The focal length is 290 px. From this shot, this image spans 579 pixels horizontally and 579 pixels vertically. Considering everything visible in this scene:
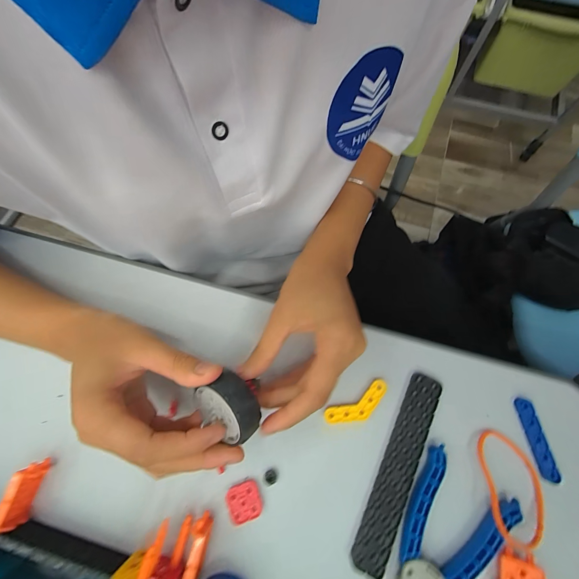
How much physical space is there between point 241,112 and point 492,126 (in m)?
1.351

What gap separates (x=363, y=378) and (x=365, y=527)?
0.108 metres

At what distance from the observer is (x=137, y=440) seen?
6.39 inches

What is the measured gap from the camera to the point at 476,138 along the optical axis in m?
1.161

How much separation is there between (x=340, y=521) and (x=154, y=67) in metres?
0.314

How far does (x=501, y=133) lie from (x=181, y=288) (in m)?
1.355

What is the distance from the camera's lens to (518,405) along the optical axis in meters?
0.239

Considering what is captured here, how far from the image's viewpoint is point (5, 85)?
128 millimetres

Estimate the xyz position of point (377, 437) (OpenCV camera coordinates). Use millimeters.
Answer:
(72, 121, 233)

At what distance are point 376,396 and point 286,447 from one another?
3.38 inches

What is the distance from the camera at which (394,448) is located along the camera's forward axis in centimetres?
23.3

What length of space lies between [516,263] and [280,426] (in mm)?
576

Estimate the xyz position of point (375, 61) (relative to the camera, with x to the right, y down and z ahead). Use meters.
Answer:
(0.053, -0.141, 0.177)

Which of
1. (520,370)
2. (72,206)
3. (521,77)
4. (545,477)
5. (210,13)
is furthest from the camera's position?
(521,77)

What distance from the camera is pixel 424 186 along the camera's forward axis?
1051mm

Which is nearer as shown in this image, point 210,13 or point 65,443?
point 210,13

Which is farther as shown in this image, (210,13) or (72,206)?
(72,206)

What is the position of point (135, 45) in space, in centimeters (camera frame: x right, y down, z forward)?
(-6.9, -10.9, 12.8)

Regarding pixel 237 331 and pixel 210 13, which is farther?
pixel 237 331

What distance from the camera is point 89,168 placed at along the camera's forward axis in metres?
0.166

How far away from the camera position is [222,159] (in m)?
0.193

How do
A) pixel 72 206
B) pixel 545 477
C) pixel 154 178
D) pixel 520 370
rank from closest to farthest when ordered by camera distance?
1. pixel 154 178
2. pixel 72 206
3. pixel 545 477
4. pixel 520 370

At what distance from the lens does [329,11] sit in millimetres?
149
